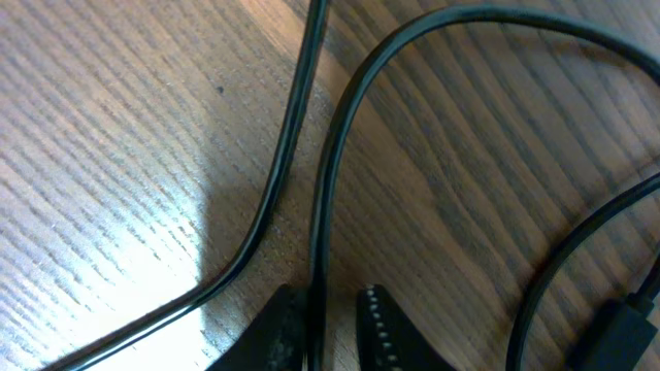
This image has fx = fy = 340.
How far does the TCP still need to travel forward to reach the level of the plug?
0.7 cm from the fingertips.
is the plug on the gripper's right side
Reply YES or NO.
YES.
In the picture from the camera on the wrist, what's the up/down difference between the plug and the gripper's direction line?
Target offset 2.3 cm down.
